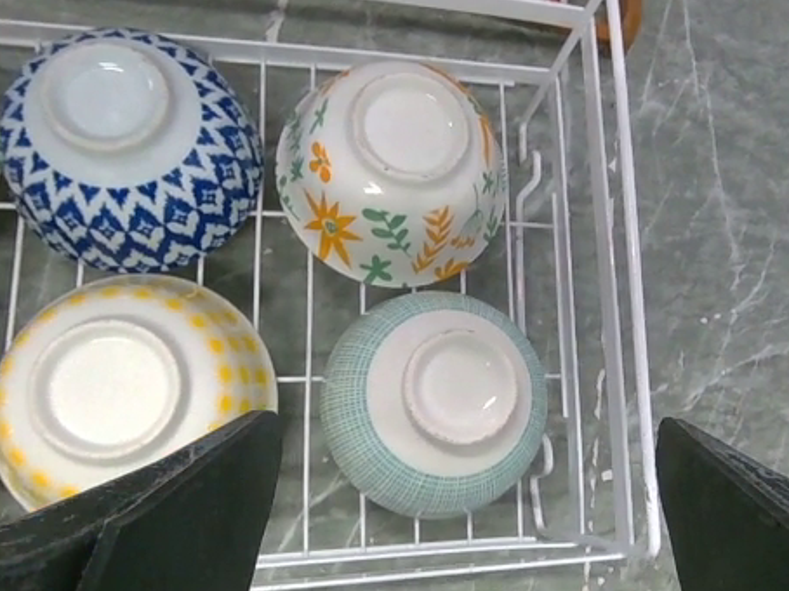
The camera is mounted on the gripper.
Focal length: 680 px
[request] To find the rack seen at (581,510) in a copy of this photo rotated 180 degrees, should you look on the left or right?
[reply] Left
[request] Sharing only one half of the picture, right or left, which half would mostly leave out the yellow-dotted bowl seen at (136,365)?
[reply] Right
